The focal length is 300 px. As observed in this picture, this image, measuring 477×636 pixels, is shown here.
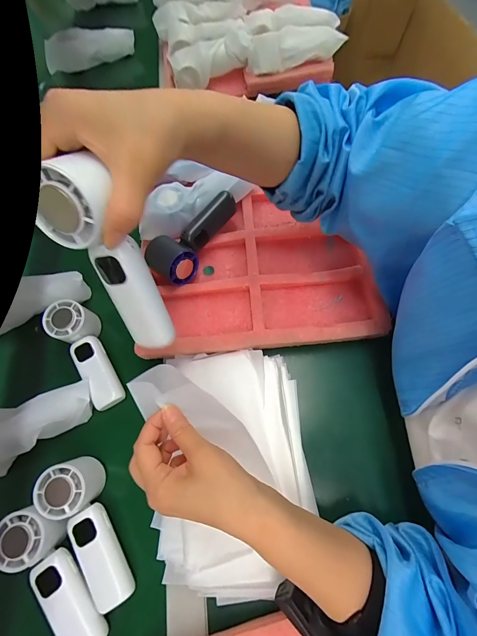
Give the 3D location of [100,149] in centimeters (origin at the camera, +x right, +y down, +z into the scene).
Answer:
(-8.8, -10.7, 20.0)

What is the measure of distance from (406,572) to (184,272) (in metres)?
0.384

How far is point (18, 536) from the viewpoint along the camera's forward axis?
12.12 inches

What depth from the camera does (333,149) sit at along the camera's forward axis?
0.957 ft

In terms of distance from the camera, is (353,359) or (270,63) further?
(270,63)

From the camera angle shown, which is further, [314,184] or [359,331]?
[359,331]

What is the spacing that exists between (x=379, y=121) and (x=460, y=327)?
0.640 feet

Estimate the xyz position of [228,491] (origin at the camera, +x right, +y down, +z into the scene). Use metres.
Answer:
(-0.007, 0.135, 0.230)

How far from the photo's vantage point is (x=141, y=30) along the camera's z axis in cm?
80.7

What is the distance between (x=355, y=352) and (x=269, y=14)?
2.210 feet

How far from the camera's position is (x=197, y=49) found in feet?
1.881

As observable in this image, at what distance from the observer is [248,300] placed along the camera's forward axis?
43.0cm

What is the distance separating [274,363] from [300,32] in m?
0.586

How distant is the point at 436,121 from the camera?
0.219m

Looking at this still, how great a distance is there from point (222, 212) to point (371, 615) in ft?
1.515

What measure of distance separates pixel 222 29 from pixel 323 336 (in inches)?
24.18

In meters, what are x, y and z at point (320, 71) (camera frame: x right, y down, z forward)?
(0.157, -0.467, 0.595)

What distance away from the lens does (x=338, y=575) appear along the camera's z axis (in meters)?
0.224

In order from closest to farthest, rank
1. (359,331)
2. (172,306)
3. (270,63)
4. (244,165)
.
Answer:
(244,165), (359,331), (172,306), (270,63)

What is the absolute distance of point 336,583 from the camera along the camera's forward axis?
224 mm

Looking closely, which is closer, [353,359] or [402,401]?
[402,401]

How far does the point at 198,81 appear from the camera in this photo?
60.8cm

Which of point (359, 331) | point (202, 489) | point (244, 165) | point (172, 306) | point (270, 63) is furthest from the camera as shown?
point (270, 63)
